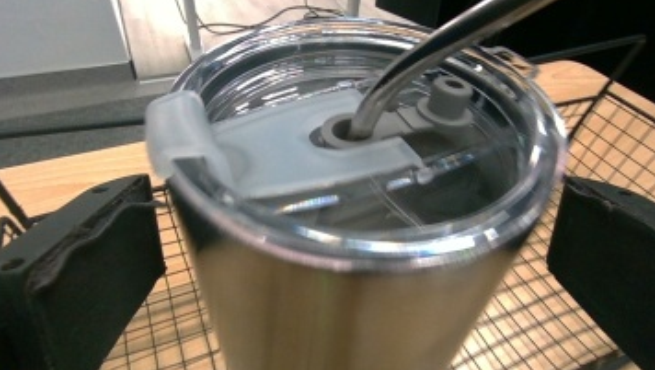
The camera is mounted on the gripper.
The spot at pixel [604, 111] lies at a distance from the steel tumbler near [344, 286] of about 46.3 centimetres.
The steel tumbler near [344, 286] is at a depth of 6.1 centimetres.
The distance from the camera to the spot at pixel [116, 32] is 149.4 centimetres.
Looking through the camera, the spot at pixel [604, 111] is about 41.4 centimetres away.
The distance from the camera to the spot at pixel [534, 267] is 26.2 centimetres.
The camera is separated from the spot at pixel [72, 23] by 141.6 centimetres.
